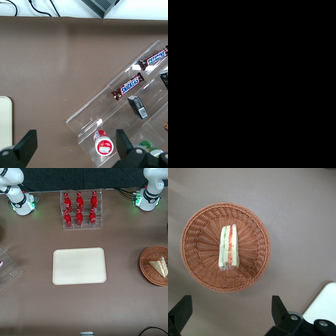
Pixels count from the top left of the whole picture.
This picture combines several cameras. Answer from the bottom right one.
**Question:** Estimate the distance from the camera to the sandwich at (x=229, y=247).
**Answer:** ~38.8 centimetres

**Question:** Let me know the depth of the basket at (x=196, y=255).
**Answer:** ~47.6 centimetres

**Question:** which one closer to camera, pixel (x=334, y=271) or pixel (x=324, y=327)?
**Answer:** pixel (x=324, y=327)

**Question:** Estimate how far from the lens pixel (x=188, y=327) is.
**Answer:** ~54.6 centimetres

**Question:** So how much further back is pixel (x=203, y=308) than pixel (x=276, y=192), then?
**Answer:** ~7.3 centimetres

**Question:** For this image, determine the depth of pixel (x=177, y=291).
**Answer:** ~51.8 centimetres

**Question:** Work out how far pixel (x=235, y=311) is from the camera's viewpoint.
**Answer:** ~53.5 centimetres

